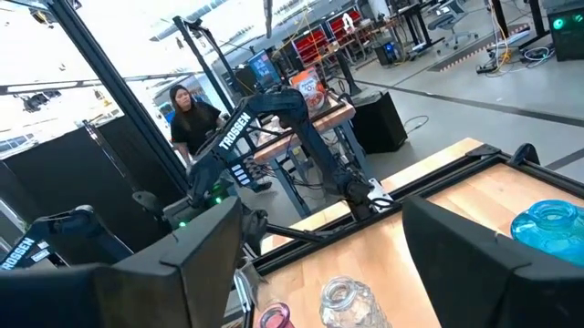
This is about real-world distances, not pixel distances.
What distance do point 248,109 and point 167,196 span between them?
302.2 cm

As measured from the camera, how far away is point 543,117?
220.2 cm

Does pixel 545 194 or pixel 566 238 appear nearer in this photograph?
pixel 566 238

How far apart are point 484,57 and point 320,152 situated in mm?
4294

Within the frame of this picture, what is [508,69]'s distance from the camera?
325.4 cm

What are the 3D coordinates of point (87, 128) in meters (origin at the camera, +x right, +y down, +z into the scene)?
(-2.078, -0.341, 3.013)

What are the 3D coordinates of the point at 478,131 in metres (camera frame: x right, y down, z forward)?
(1.580, -0.258, 2.483)

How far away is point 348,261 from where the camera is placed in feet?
2.35

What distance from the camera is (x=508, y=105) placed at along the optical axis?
2.61 meters

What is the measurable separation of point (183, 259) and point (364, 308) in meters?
0.24

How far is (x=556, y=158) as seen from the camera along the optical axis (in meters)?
1.79

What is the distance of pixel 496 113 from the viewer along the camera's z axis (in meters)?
2.58

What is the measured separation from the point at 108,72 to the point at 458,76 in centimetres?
419.7

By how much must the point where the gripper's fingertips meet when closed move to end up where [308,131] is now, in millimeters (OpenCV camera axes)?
(33, -91, 600)

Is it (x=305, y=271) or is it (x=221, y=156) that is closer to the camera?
(x=221, y=156)

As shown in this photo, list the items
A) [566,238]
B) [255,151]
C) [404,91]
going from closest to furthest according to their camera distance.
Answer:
[566,238], [255,151], [404,91]

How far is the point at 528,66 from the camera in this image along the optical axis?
306.8 centimetres

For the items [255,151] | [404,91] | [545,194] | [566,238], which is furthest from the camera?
[404,91]

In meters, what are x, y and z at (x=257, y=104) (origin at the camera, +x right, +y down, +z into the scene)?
(-0.071, -0.124, 0.638)

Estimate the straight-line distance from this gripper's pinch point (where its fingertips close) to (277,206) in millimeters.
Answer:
2891

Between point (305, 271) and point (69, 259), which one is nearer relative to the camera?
point (305, 271)

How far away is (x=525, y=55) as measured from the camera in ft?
10.51

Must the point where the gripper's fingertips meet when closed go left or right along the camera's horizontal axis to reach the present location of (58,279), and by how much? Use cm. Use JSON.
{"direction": "left", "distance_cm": 4.1}

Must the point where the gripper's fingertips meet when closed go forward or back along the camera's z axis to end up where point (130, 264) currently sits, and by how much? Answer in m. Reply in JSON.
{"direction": "back", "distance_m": 0.045}

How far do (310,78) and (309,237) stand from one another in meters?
1.62

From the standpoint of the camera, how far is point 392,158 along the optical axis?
2.80 m

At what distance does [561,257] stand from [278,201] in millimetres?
2825
